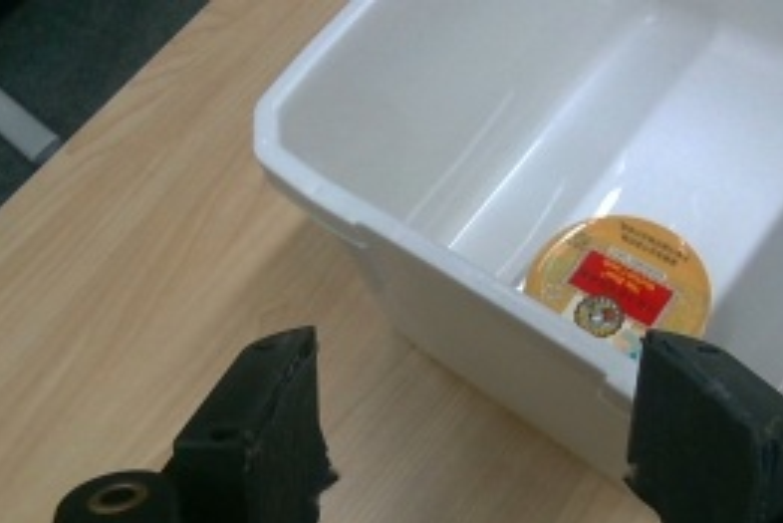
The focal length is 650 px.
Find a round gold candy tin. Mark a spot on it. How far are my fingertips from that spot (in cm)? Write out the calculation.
Where the fingertips would meet: pixel (473, 402), depth: about 11.4 cm
Round gold candy tin: pixel (617, 276), depth: about 24.9 cm
Forward = object depth - fingertip depth = 24.9 - 11.4 = 13.5 cm
Right of the fingertips: about 6.7 cm
Down from the fingertips: about -3.9 cm
Total distance = sqrt(forward^2 + right^2 + down^2) = sqrt(13.5^2 + 6.7^2 + (-3.9)^2) = 15.6 cm
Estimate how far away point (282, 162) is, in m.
0.17
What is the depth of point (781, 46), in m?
0.30
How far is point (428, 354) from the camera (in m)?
0.28
